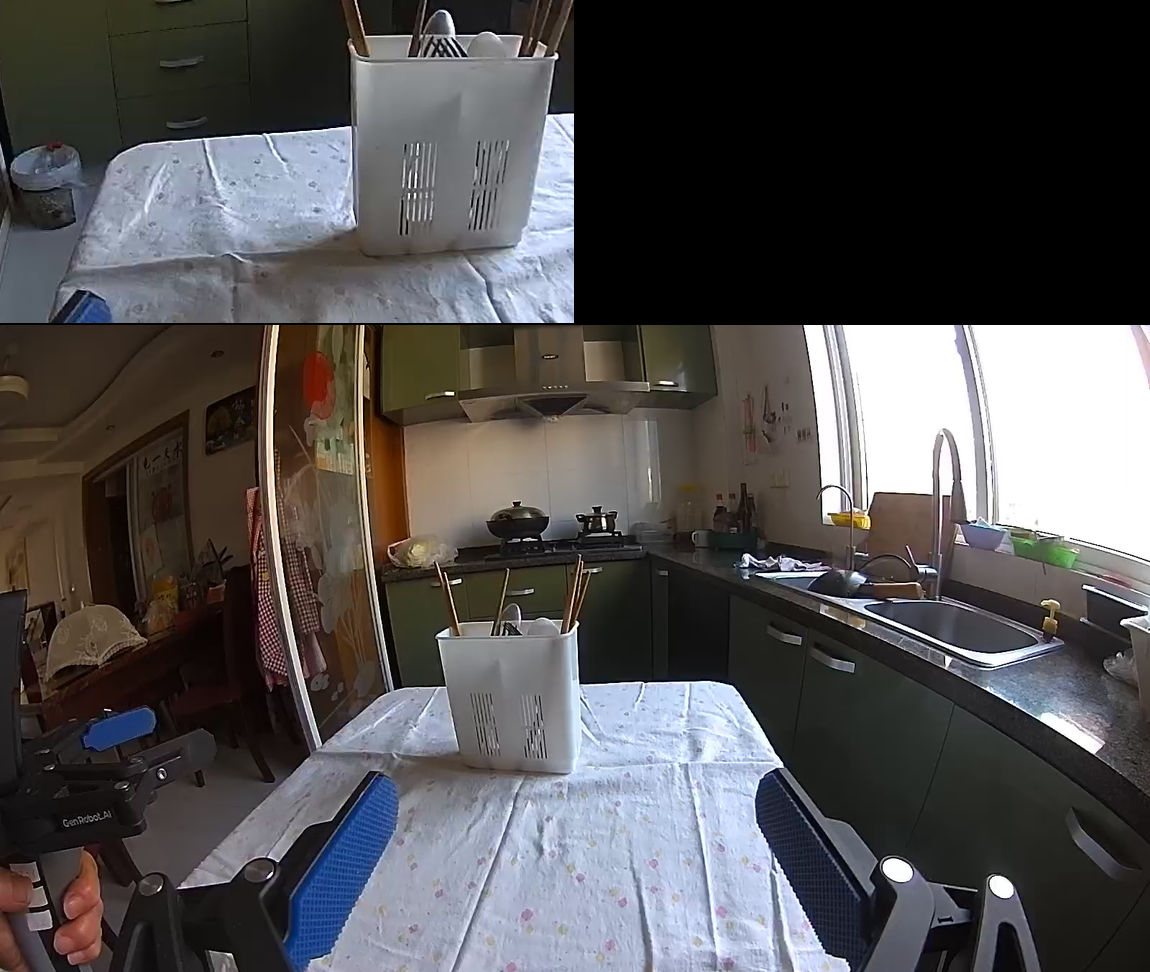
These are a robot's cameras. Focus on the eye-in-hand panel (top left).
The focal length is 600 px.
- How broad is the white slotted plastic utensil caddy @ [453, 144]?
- 13.8 cm.
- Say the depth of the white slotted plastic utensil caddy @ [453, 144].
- 41.5 cm.
